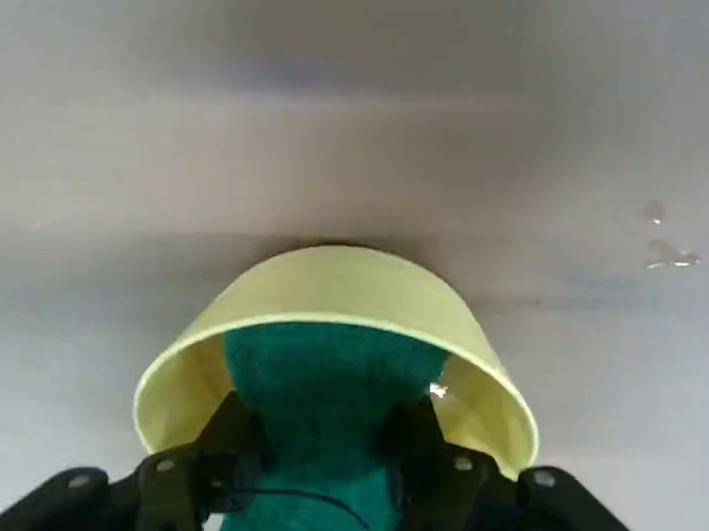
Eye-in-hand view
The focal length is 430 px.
- How far apart are point column 353, row 306 and the sponge at column 327, row 382 in real space, point to point? Measure in centimetres. No need to be exact. Number only.
= 3
- Would you say the sponge at column 327, row 382 or point column 106, row 357 is farther from the camera?
= point column 106, row 357
- What is the depth value of point column 677, row 152? Measure in centimetres. No need to be exact. Number only.
= 11
